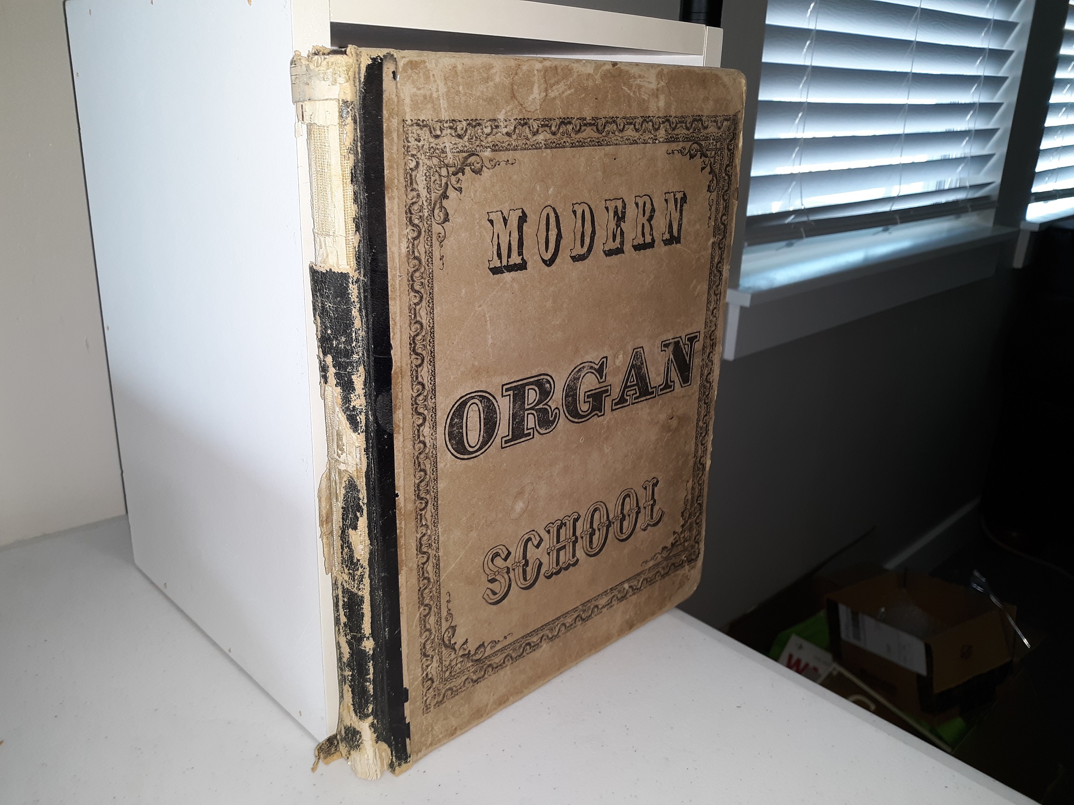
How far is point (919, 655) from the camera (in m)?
1.32
